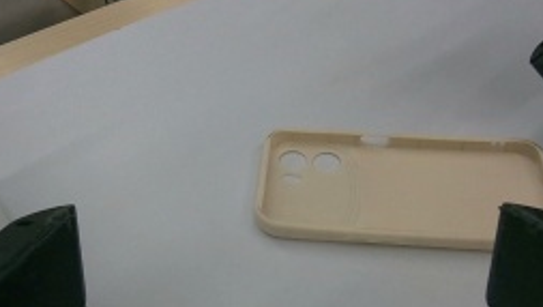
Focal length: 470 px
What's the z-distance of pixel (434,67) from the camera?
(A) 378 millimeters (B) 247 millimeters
A
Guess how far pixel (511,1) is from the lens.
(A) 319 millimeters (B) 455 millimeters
B
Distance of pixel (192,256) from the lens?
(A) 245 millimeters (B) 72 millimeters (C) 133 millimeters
A
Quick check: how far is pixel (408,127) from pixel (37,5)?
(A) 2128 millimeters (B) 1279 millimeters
A
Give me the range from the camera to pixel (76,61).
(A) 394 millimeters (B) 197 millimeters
A
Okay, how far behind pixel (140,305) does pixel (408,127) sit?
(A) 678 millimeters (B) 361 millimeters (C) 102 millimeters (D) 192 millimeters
C
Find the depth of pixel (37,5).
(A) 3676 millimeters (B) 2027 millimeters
B
